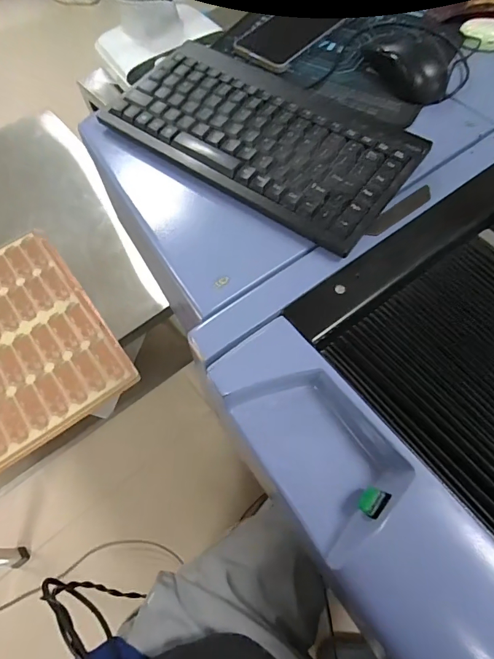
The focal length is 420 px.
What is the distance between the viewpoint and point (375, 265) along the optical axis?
1.138ft

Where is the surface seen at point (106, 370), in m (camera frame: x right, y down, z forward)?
(-0.207, 0.061, 0.615)

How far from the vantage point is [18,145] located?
879 mm

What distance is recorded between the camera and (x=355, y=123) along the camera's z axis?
1.291 ft

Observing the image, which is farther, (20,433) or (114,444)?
(114,444)

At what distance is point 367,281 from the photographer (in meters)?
0.341

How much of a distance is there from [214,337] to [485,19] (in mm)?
539

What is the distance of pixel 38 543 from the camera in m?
1.110

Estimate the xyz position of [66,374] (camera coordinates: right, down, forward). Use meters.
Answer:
(-0.267, 0.067, 0.618)

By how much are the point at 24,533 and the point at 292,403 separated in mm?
1117

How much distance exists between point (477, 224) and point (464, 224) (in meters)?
0.011

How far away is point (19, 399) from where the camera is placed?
23.60 inches

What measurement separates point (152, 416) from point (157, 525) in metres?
0.304

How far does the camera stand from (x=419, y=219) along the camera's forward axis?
1.207 ft

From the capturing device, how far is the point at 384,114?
0.427 meters

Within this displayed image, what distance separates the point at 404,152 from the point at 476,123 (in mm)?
121

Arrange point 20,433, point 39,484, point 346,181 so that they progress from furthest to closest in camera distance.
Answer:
point 39,484 → point 20,433 → point 346,181

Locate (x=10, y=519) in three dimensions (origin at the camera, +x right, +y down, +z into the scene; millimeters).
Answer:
(-624, 502, 1100)

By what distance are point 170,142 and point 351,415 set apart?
0.302 m

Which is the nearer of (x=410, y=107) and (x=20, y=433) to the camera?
(x=410, y=107)

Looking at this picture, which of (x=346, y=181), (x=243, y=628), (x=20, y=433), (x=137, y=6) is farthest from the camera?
(x=137, y=6)

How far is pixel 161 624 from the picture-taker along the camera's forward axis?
1.361 ft

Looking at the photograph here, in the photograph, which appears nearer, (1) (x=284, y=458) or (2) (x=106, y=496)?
(1) (x=284, y=458)
